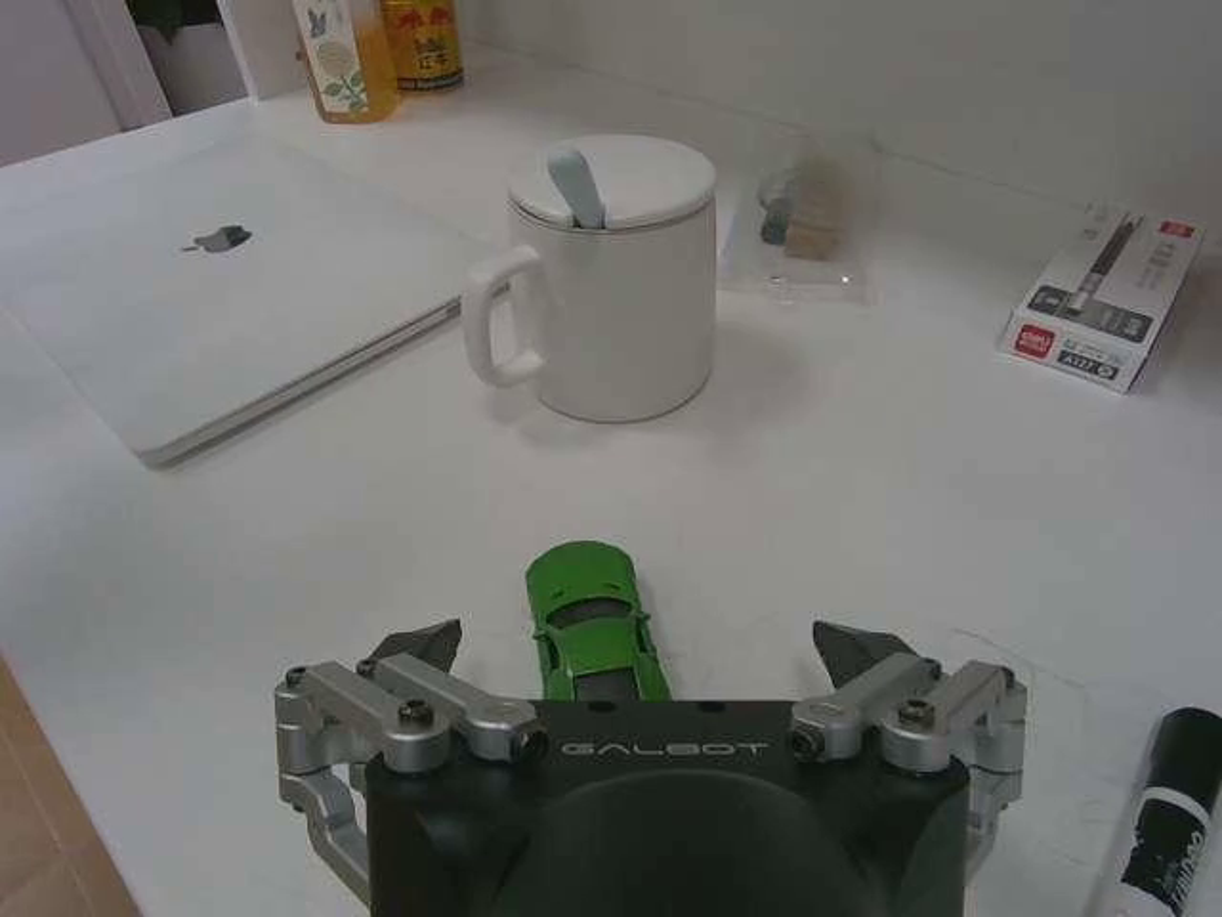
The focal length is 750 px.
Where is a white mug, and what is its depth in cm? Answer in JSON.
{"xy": [613, 295], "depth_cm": 29.3}
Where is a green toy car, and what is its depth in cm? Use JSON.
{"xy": [592, 631], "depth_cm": 22.2}
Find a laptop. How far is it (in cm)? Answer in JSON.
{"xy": [201, 287], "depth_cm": 41.4}
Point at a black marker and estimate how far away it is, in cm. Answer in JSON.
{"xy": [1177, 801], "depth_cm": 19.9}
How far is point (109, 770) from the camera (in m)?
0.227
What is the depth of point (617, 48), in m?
0.661
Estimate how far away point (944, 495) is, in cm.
30.0
